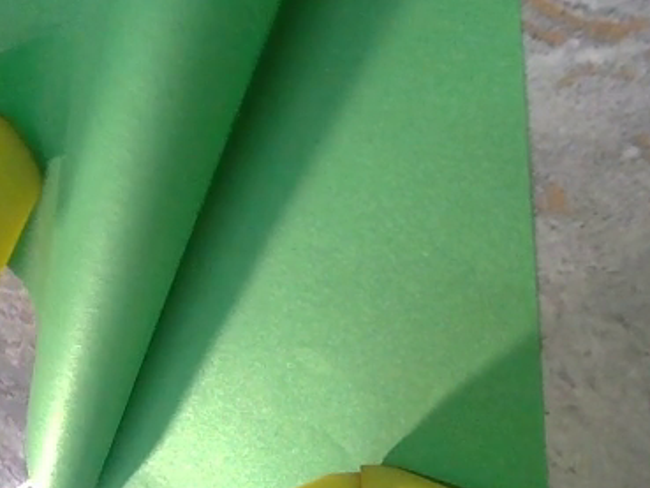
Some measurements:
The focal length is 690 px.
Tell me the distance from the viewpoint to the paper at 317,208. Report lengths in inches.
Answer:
It's roughly 3.2 inches from the lens.
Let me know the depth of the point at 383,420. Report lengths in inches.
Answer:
The point at 383,420 sits about 3.4 inches away.
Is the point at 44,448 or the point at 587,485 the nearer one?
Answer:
That would be the point at 587,485.
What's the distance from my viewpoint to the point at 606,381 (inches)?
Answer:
Close to 2.6 inches.
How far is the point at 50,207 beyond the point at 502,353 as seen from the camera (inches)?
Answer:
Close to 1.5 inches.
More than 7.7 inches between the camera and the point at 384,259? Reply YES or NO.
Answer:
NO
